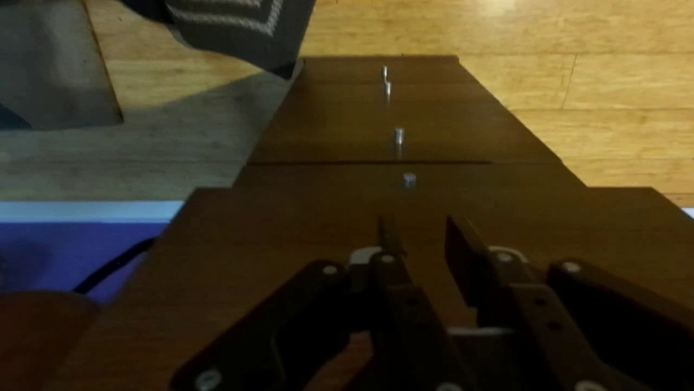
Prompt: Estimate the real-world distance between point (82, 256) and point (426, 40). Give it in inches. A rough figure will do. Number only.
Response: 41

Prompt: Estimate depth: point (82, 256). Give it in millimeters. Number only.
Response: 1034

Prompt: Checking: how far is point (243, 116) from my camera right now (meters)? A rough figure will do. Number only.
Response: 1.07

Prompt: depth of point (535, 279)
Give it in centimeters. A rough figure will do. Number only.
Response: 12

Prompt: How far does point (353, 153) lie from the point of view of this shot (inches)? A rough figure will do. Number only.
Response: 18

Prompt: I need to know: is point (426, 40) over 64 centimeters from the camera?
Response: yes

